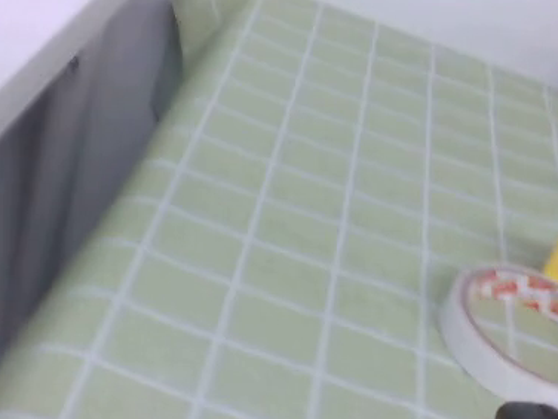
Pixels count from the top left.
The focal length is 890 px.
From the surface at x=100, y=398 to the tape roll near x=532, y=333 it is 24.0 centimetres.
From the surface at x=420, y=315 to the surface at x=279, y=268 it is 7.6 centimetres.
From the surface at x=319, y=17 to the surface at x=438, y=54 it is 10.3 centimetres.
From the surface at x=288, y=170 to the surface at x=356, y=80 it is 15.6 centimetres.
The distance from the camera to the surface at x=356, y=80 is 66.9 centimetres.
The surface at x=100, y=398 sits 35.5 centimetres from the camera.
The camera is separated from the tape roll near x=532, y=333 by 48.1 centimetres.
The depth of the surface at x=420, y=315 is 46.4 centimetres.
